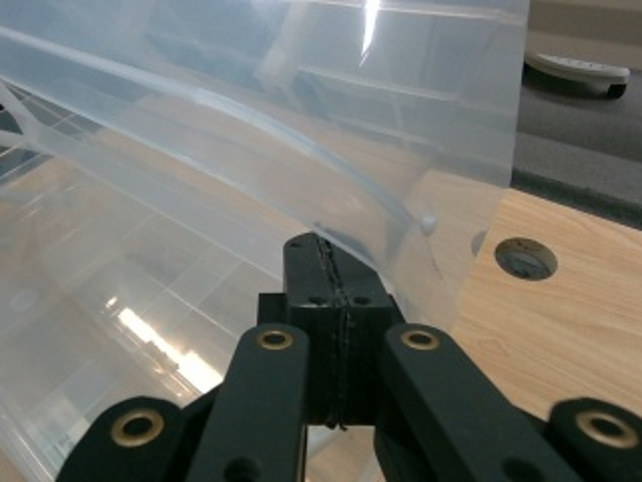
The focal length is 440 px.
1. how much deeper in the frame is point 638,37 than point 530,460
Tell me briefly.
Roughly 41.8 inches farther from the camera.
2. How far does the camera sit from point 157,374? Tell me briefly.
The camera is 12.6 inches from point 157,374.
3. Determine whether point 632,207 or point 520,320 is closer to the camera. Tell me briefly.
Looks like point 520,320.
